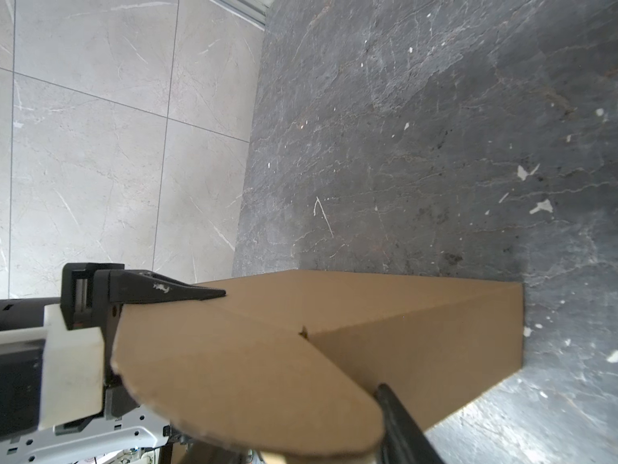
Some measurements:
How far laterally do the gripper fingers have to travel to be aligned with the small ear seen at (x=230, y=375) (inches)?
Left 1.0 inches
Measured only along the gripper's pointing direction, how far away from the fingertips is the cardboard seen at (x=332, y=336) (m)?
Roughly 0.008 meters
